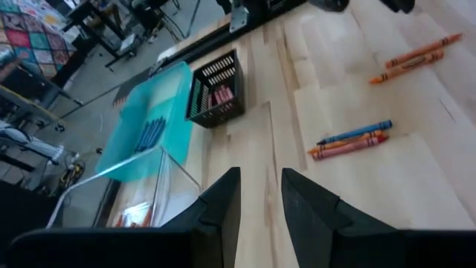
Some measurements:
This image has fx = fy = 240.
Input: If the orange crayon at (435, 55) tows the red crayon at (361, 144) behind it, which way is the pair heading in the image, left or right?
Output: Right
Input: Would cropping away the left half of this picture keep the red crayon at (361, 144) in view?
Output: Yes
